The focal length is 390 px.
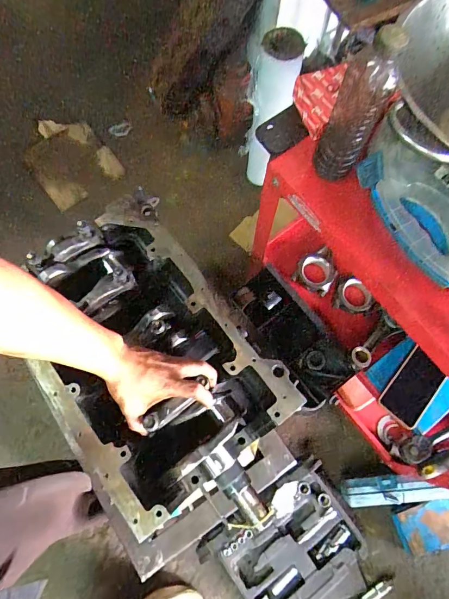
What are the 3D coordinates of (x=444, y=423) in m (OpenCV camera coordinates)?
(0.439, 0.247, 0.774)

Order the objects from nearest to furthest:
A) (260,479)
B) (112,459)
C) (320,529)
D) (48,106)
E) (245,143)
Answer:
(112,459) < (260,479) < (320,529) < (245,143) < (48,106)

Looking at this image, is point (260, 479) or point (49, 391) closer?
point (49, 391)

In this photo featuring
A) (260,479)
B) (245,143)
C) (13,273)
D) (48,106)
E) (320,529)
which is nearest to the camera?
(13,273)

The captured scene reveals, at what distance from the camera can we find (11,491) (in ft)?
1.708

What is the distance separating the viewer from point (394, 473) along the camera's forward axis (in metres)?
1.024

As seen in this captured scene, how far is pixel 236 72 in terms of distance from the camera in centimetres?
111.3

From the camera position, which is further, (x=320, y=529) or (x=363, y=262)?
(x=320, y=529)

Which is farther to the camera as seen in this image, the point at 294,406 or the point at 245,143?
the point at 245,143

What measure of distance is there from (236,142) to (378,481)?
109.1cm

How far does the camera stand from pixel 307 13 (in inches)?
47.83

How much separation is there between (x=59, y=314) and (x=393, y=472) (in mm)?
977

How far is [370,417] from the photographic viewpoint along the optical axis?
108.2cm

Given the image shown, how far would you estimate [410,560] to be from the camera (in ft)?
3.344

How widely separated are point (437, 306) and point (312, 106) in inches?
13.26

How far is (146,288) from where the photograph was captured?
25.42 inches

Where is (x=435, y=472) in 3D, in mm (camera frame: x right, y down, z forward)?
(383, 314, 707)

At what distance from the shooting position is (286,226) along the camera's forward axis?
35.54 inches

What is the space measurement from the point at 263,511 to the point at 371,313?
47.7cm

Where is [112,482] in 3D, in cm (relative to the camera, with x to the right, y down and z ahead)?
(-14.8, 24.3, 51.4)

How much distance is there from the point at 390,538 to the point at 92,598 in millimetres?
802

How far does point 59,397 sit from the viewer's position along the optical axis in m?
0.545

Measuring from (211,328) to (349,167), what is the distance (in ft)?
1.163
